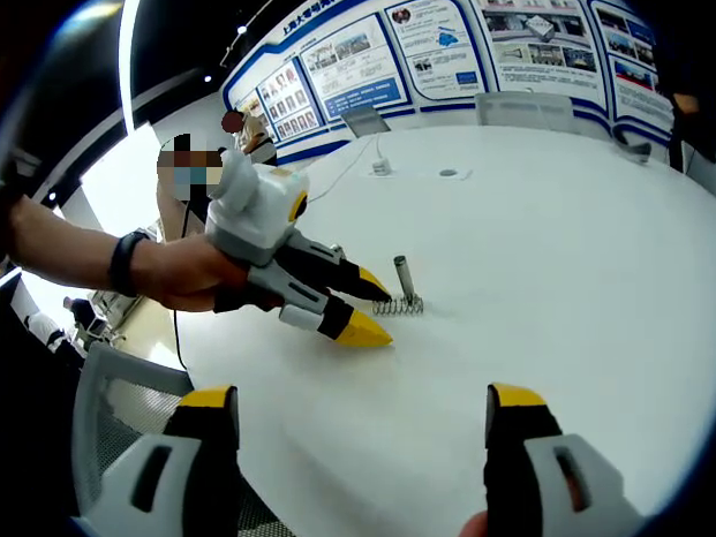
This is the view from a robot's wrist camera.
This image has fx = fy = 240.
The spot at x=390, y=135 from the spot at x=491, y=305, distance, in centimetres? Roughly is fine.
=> 103 centimetres
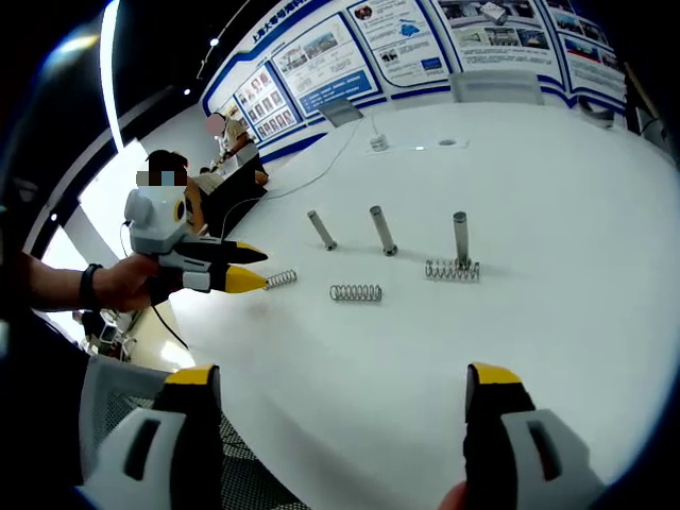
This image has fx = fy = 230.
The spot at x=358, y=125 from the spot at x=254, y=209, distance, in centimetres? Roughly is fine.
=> 65 centimetres
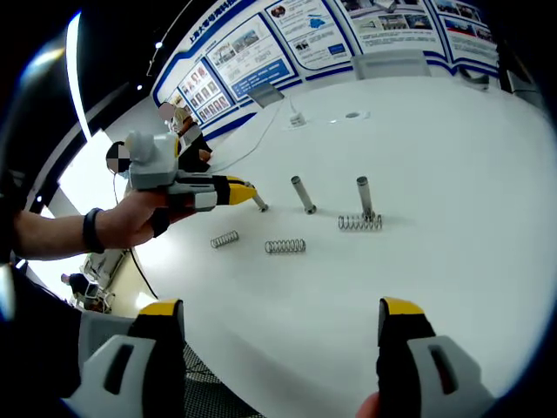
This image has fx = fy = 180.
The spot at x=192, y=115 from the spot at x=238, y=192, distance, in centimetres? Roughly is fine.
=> 396 centimetres
